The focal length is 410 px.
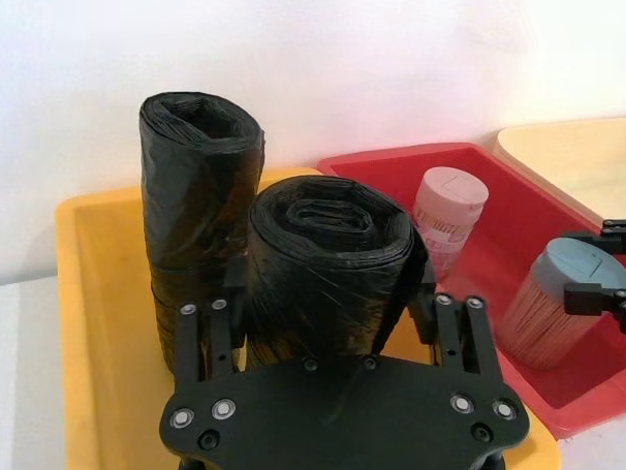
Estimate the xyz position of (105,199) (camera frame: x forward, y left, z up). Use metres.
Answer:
(0.267, 0.136, 0.023)

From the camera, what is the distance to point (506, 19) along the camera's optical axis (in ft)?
1.15

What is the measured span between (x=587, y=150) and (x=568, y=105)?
10.1 cm

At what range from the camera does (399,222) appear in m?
0.14

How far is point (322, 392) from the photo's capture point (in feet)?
0.38

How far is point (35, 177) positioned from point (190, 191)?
0.14 m

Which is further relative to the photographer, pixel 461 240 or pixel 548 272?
pixel 461 240

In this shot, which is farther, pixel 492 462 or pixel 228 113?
pixel 228 113

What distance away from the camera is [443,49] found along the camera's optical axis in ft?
1.10

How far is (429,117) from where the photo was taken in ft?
1.22

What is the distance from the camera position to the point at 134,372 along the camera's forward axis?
250 mm

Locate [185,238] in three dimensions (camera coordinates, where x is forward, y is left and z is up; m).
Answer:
(0.176, 0.055, -0.001)

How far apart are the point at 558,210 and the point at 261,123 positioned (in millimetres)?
261

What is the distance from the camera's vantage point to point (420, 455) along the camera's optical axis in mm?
101

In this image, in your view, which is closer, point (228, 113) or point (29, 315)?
point (228, 113)

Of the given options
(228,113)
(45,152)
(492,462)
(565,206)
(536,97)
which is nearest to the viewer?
(492,462)

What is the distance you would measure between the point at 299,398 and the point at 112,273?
0.734 ft

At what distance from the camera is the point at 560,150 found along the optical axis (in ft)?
1.68

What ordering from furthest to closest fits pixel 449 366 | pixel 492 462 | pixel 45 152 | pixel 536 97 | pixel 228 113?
pixel 536 97 → pixel 45 152 → pixel 228 113 → pixel 449 366 → pixel 492 462

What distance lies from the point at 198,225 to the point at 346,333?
77 millimetres

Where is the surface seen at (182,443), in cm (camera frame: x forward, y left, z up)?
(10.3, 3.3, -5.3)

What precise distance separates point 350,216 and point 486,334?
63 mm

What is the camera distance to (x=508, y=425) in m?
0.11
